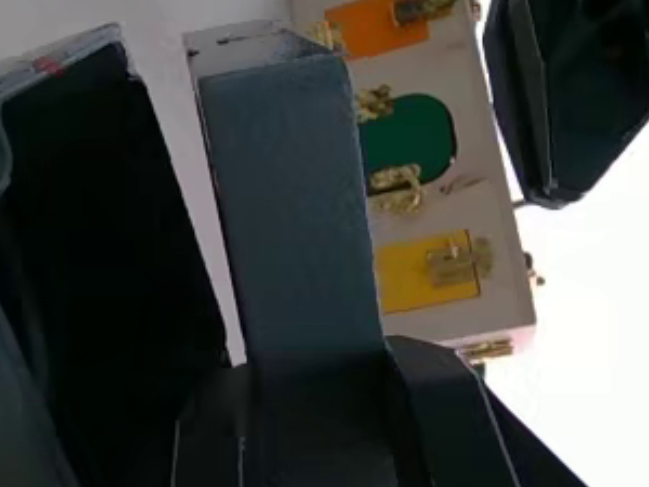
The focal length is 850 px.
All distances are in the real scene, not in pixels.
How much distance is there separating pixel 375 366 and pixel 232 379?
0.053 ft

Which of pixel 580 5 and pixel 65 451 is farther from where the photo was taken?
pixel 580 5

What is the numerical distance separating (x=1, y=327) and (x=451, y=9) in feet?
1.836

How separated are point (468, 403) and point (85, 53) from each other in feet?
0.245

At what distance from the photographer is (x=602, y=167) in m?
0.130

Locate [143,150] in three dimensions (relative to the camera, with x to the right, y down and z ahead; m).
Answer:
(-0.028, -0.014, 0.132)

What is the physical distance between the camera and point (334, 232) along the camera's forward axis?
92 mm

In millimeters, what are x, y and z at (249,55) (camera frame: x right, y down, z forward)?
(-8, -20, 94)

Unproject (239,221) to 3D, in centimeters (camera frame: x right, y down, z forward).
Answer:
(-0.9, -0.2, 8.8)

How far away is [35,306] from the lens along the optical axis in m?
0.090

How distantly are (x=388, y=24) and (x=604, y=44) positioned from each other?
1.600 ft

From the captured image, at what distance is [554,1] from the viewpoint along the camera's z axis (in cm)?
13.2

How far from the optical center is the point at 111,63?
0.129 meters

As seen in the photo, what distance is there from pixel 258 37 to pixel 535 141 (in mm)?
45

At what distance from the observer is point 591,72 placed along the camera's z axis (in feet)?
0.425

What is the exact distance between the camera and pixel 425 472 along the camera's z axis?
7.0 centimetres

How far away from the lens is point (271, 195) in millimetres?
89

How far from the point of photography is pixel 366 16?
1.983ft

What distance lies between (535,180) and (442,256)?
0.456 meters
